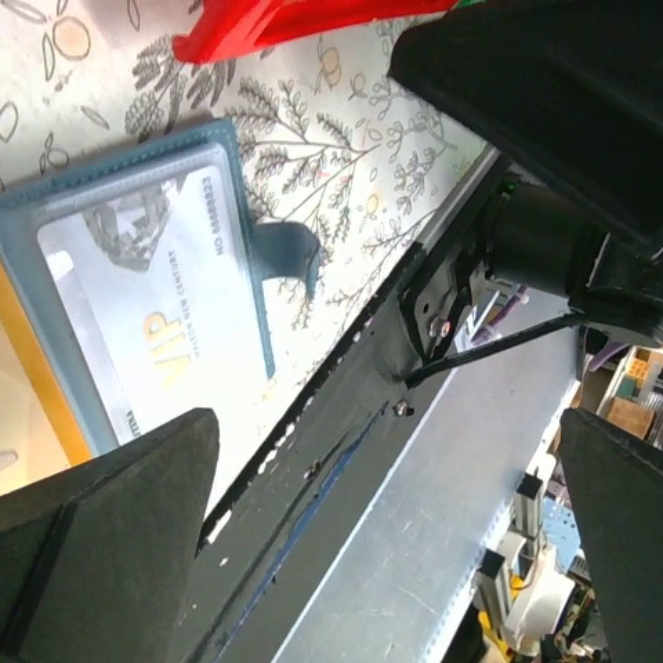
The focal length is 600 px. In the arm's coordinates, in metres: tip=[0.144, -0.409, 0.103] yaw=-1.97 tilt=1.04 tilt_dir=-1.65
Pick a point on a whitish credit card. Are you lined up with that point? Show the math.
Whitish credit card: pixel (145, 254)
Going straight down, the gripper lands at: (178, 324)
Offset right in the picture ~ -0.005 m
Offset up in the picture ~ 0.026 m
Picture right, in the arm's axes = (cos(yaw), sin(yaw)) = (cos(-1.97), sin(-1.97)) = (-0.389, -0.921)
Picture up, in the arm's axes = (-sin(yaw), cos(yaw)) = (0.921, -0.389)
Move = offset right * picture right + offset up * picture up = -0.005 * (-0.389, -0.921) + 0.026 * (0.921, -0.389) = (0.026, -0.006) m
New position = tip + move = (0.144, -0.409) + (0.026, -0.006) = (0.170, -0.415) m
Distance to move = sqrt(0.026**2 + (-0.006)**2) = 0.027 m
Lined up (within 0.02 m)? 0.027 >= 0.02, so no
